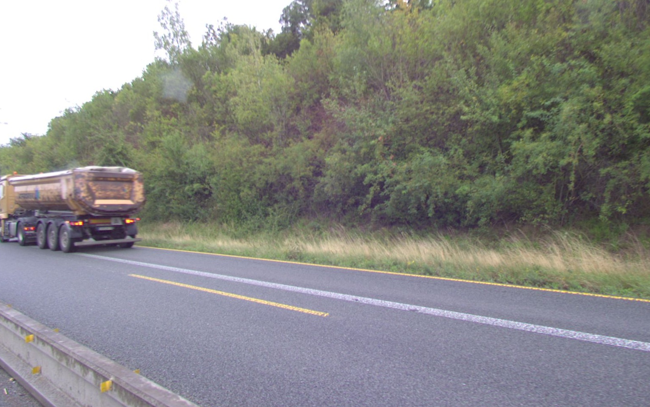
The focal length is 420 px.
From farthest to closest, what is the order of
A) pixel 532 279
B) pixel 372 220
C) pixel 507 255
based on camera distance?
pixel 372 220
pixel 507 255
pixel 532 279

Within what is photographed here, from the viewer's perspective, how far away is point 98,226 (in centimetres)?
1377

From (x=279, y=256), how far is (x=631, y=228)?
29.9 feet

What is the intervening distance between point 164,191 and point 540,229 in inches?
468

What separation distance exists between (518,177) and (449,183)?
205cm

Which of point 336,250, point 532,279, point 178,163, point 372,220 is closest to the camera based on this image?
point 532,279

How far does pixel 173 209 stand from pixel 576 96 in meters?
19.0

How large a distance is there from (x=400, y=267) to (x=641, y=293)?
4.60m

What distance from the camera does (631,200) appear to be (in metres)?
10.3

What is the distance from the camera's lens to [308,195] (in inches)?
700

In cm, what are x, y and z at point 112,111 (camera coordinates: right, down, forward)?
(-2159, -912, 4285)

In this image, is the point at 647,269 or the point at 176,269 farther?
the point at 176,269

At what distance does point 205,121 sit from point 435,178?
808 inches

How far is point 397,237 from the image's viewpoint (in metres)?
13.9

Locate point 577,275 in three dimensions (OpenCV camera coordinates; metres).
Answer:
(4.64, 1.28, 7.85)

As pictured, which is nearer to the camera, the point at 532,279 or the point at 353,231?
the point at 532,279

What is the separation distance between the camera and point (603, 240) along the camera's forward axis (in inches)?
406

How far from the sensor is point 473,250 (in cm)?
1157

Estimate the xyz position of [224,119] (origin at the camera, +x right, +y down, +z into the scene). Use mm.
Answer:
(-6674, -5407, 28080)

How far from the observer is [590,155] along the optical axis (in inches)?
405

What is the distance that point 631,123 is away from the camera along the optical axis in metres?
10.2

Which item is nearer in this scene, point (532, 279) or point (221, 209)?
point (532, 279)

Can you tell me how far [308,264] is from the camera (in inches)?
439
